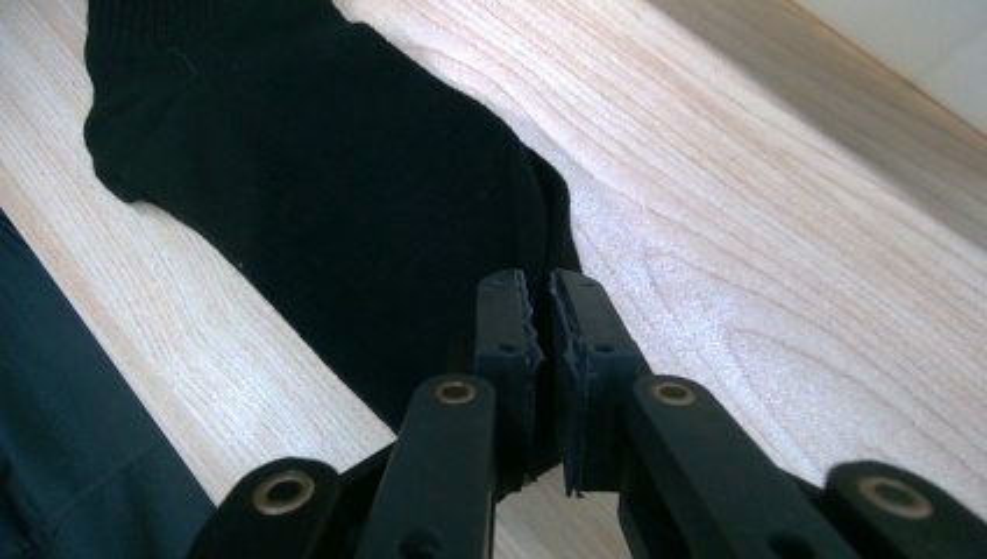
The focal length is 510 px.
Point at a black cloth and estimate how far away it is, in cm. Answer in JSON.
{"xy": [361, 187], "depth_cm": 14.4}
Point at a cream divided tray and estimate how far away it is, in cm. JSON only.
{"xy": [922, 36], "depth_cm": 11.6}
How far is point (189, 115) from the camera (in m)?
0.16
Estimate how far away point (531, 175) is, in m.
0.13
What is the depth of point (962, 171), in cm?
12.7
